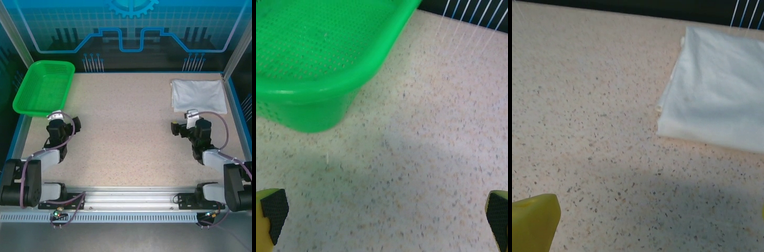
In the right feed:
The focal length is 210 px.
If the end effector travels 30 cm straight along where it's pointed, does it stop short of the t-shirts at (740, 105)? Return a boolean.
false
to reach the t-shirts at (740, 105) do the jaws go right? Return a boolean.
true
